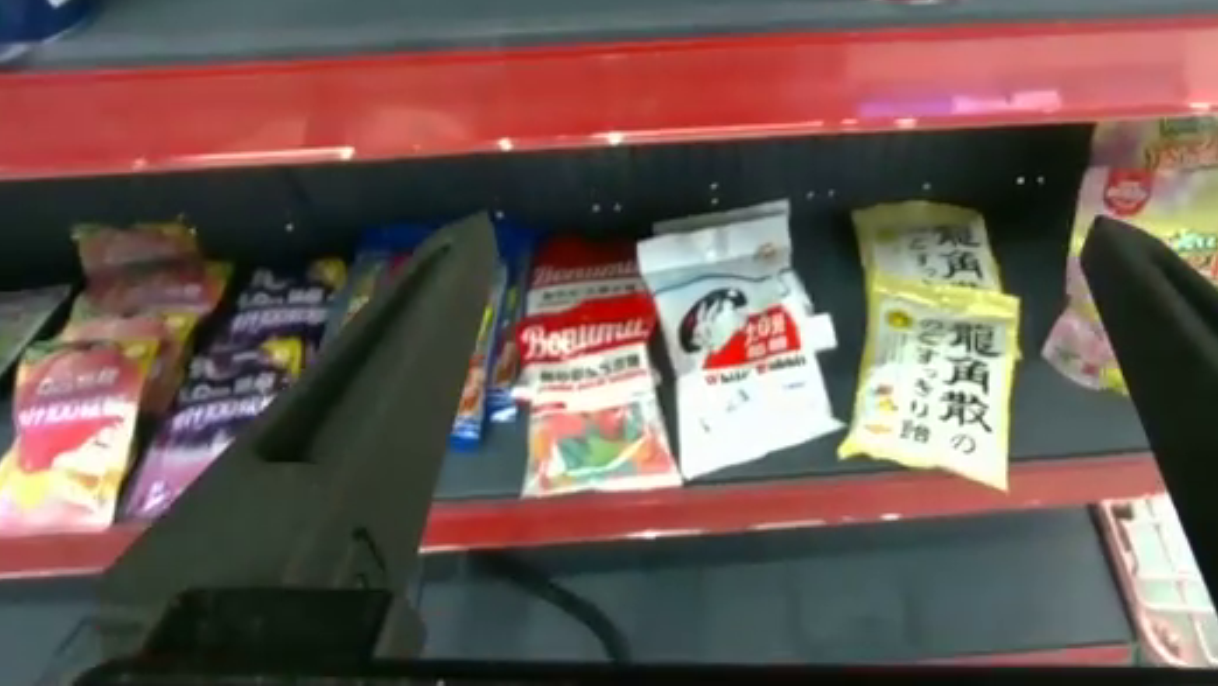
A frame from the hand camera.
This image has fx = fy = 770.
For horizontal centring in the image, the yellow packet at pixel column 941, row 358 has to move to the left.
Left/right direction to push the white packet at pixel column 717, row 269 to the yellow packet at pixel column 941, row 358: right.
